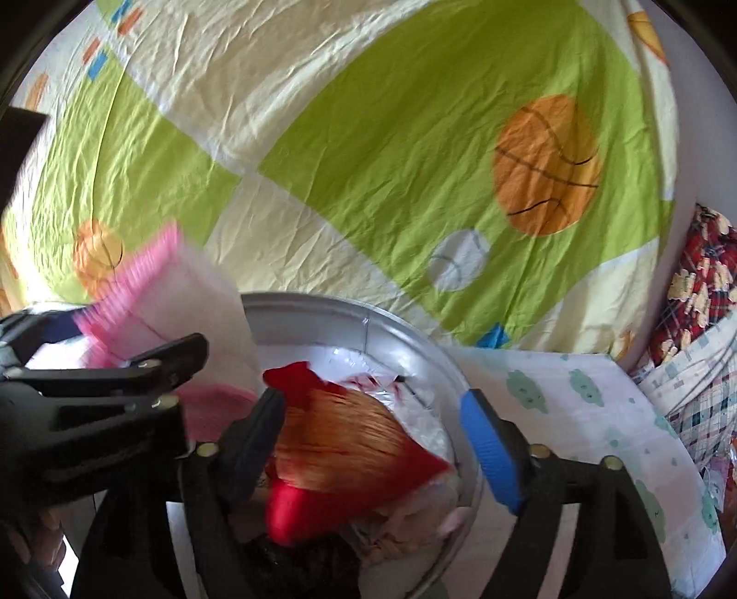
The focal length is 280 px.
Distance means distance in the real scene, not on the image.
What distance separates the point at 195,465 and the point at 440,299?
273 mm

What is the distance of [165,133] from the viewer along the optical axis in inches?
7.05

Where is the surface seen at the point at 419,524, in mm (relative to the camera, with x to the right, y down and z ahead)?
(25, 110, 120)

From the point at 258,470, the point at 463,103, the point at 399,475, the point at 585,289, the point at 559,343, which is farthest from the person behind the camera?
the point at 559,343

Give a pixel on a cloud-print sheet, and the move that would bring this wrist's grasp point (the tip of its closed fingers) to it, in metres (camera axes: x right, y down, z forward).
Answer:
(576, 414), offset (0.205, 0.062, 0.088)

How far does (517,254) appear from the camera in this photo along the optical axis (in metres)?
0.266

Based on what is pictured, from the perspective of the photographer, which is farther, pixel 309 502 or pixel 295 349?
pixel 295 349

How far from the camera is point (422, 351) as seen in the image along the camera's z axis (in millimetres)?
214

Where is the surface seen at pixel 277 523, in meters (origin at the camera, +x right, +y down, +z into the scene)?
(-0.038, 0.082, 0.087)

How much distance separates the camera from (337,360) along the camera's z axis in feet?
0.872

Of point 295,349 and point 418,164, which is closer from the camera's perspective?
point 418,164

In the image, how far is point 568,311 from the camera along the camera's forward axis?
0.294 metres

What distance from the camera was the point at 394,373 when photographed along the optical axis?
247mm

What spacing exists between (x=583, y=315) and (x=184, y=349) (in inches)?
16.14

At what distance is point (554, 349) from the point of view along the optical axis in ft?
1.056

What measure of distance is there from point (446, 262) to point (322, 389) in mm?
190

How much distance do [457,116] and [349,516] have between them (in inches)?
12.08

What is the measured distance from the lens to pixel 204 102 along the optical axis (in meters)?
0.172
